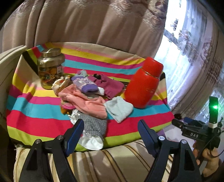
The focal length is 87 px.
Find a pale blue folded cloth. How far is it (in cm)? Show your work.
Location: (119, 108)
Edge pixels: (106, 101), (128, 115)
Apparent size = sqrt((128 - 106)^2 + (115 - 101)^2) = 26 px
Real size: about 9.9 cm
Distance = focal length * real size / apparent size = 87 * 9.9 / 26 = 33.1 cm
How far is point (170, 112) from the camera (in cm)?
45.2
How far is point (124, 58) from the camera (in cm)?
68.7
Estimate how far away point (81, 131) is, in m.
0.100
